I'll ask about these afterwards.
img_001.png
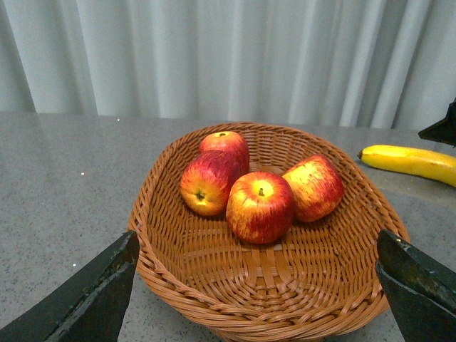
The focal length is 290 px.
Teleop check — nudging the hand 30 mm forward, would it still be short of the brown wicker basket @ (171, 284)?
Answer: Yes.
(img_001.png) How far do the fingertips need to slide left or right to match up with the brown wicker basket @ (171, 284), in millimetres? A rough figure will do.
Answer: left by 45
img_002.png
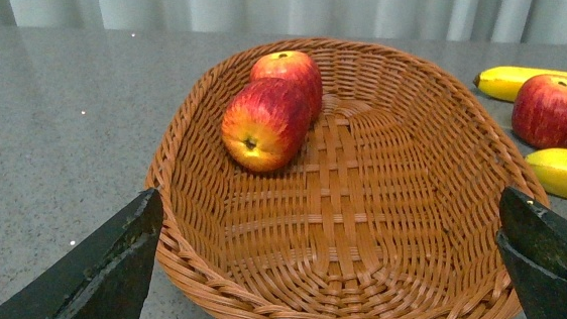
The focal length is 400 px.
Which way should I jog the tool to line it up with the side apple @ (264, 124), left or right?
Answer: left
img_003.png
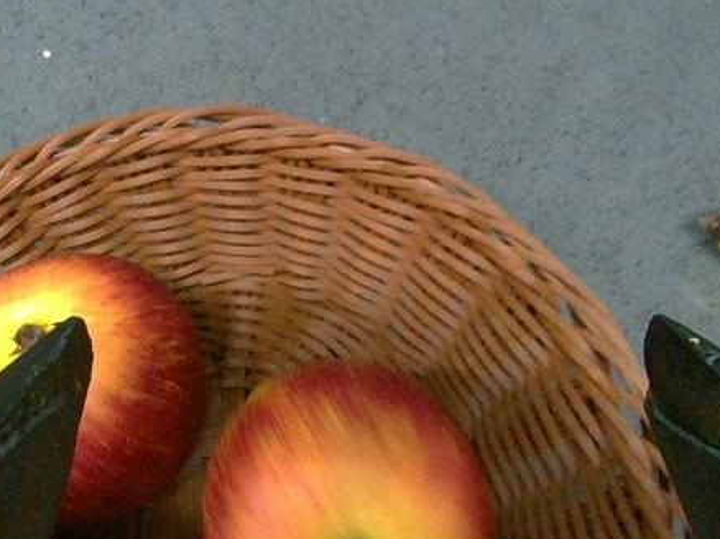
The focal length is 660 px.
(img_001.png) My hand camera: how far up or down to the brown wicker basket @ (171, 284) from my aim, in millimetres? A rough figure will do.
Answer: down by 83
